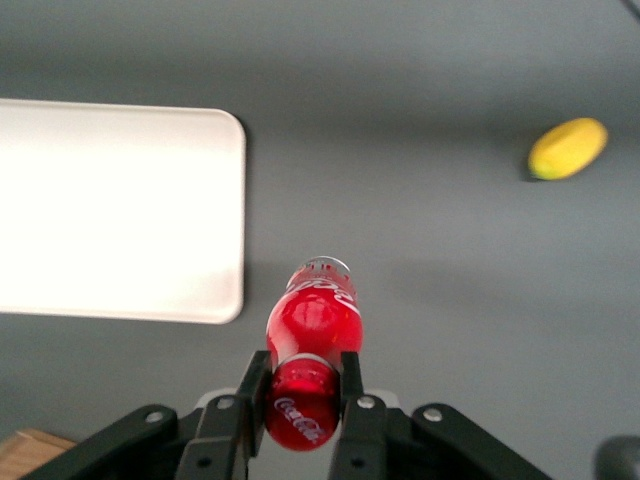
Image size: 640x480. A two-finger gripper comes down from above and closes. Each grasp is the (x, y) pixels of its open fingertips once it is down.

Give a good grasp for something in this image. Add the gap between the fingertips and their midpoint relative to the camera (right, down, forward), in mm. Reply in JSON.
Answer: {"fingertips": [[538, 124], [583, 175]], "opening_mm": 83, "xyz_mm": [282, -108, 455]}

